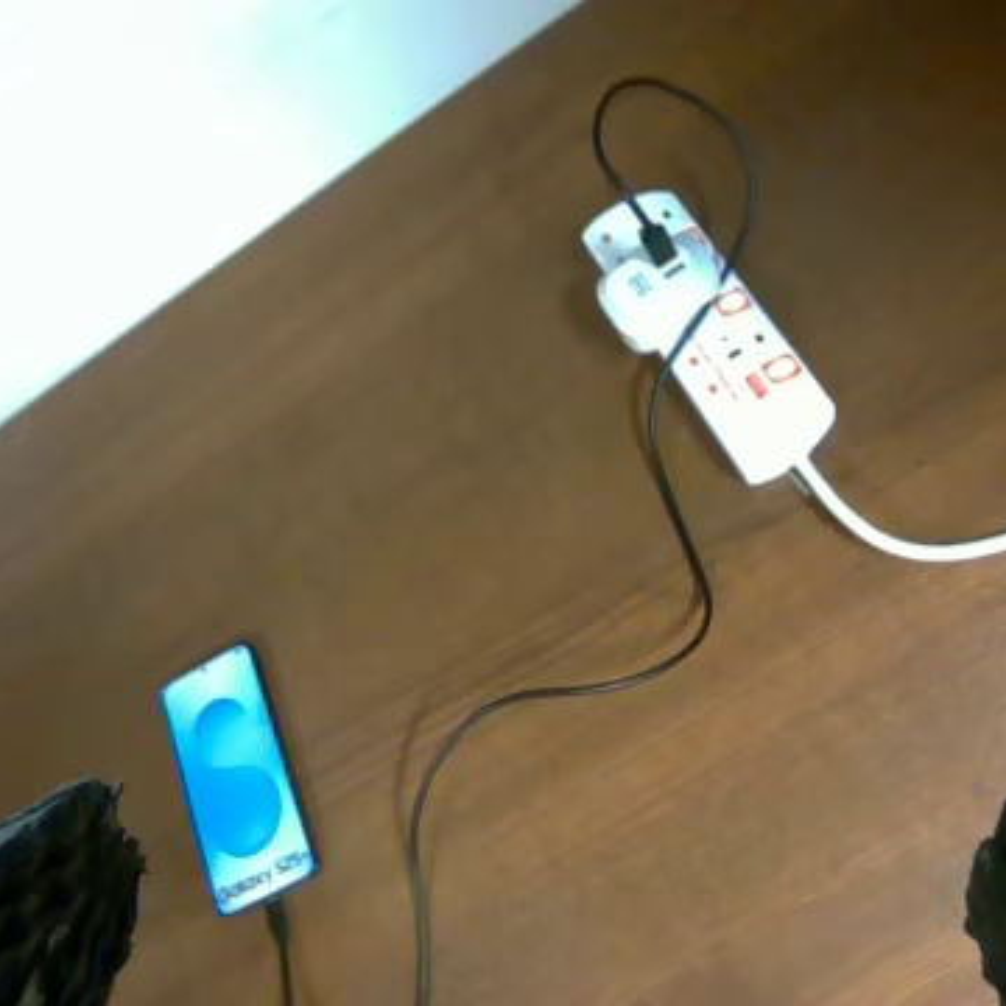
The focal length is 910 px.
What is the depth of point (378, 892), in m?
0.537
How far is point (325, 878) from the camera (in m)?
0.549
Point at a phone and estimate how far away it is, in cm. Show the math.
Location: (244, 800)
Edge pixels: (202, 663), (270, 896)
Size in the image = √((270 − 202)² + (896 − 663)²) = 243 px
True size ≈ 15.6 cm
Depth = focal length × true size / size in the image = 910 × 15.6 / 243 = 58.4 cm
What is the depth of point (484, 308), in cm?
63.3
